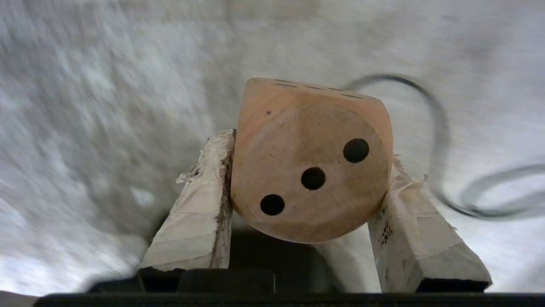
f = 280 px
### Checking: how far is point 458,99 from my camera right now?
approx. 39.9 cm

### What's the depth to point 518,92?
approx. 38.7 cm

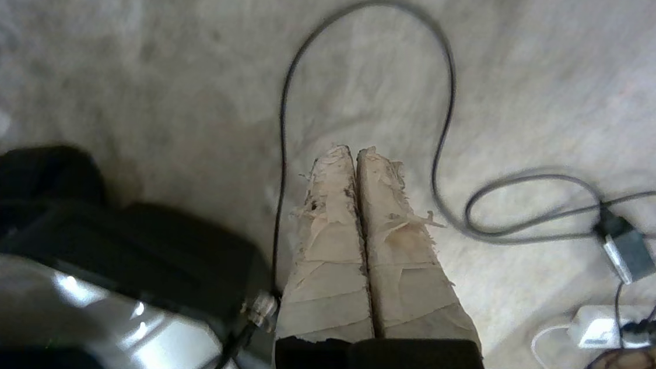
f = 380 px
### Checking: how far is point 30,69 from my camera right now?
approx. 43.0 cm

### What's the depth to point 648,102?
approx. 47.8 cm

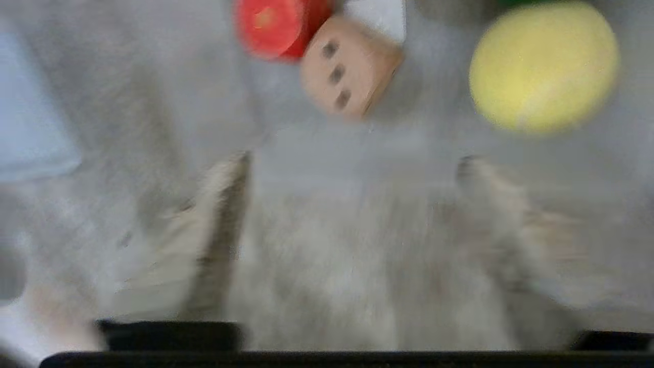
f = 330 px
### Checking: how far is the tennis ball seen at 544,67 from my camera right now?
approx. 14.8 cm

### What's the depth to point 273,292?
approx. 40.0 cm

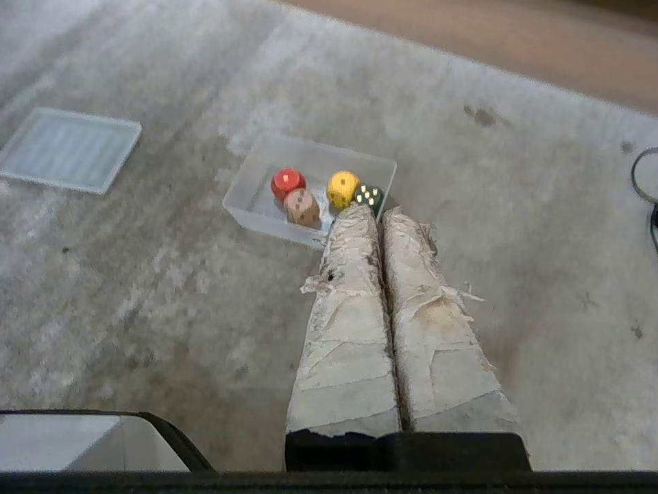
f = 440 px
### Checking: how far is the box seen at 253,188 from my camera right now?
approx. 85.9 cm

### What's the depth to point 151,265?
approx. 79.3 cm

